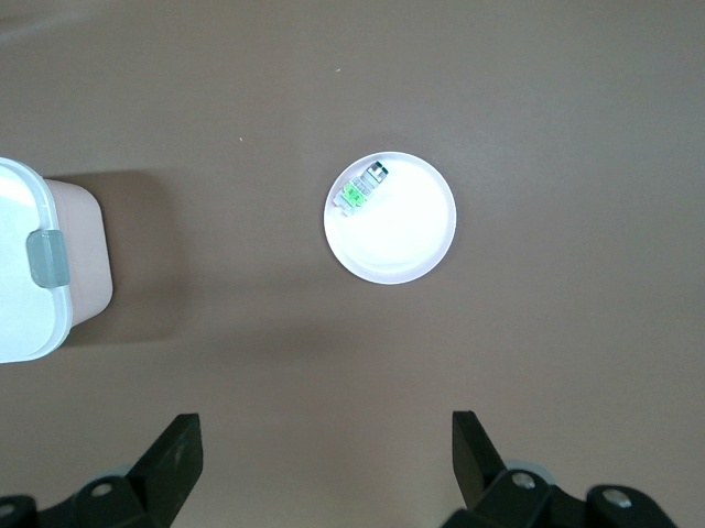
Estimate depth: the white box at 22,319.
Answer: 48.8 cm
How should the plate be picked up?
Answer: Grip it by the rim and keep it level so the item on it doesn't slide off.
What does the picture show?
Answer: A small clear item with a bright green part sits on a round white plate on a greyish-brown surface, with a white lidded container at the left and black gripper fingers at the bottom.
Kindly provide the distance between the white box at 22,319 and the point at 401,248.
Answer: 47.8 cm
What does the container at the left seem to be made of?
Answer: Plastic
